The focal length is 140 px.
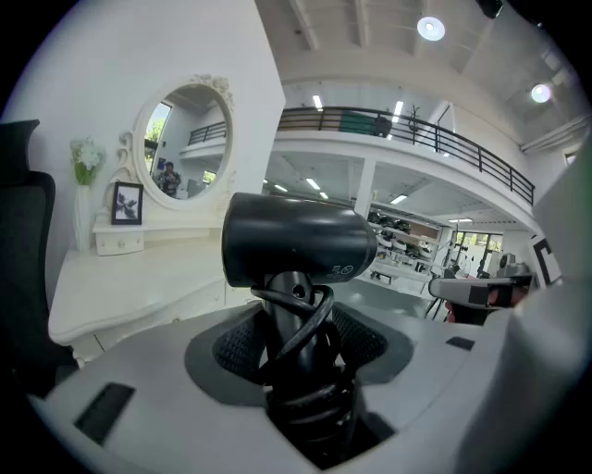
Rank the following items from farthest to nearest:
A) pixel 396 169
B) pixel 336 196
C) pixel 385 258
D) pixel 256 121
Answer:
pixel 336 196 > pixel 385 258 > pixel 396 169 > pixel 256 121

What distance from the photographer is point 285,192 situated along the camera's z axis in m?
5.883

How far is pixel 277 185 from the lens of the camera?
18.148 ft

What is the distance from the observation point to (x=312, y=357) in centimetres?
7.5

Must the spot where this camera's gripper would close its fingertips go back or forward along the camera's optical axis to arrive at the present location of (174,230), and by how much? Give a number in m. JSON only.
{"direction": "forward", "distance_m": 0.398}

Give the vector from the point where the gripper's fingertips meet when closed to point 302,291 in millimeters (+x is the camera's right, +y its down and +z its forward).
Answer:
(-4, -13, -12)

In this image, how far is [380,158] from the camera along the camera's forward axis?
221.9 centimetres

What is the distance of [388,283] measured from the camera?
118.10 inches

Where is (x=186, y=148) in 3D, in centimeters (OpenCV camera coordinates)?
(-53.8, -42.6, 50.5)

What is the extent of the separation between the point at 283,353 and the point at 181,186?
0.794 m

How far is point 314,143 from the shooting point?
264.3 centimetres

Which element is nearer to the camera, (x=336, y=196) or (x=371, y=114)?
(x=371, y=114)

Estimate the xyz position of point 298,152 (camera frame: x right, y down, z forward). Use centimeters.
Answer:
(2.5, -191.3, 290.2)

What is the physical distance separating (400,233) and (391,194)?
7.242ft

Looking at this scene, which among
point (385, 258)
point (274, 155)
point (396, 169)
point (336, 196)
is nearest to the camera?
point (396, 169)

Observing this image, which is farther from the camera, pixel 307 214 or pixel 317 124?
pixel 317 124

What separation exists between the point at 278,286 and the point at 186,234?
708 millimetres

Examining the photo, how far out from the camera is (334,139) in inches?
95.77

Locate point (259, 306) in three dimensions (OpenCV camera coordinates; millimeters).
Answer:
(-29, 54, 98)

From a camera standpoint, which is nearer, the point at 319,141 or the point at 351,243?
the point at 351,243

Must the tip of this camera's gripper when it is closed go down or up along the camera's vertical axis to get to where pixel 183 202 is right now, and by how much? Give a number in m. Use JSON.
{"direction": "up", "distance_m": 0.213}

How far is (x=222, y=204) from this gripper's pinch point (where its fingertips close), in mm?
841

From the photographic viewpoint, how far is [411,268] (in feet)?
9.453

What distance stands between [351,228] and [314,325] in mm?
79

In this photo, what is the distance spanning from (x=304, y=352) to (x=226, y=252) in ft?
0.282

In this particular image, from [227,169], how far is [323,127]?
305.6 centimetres

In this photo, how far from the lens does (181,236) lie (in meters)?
0.551
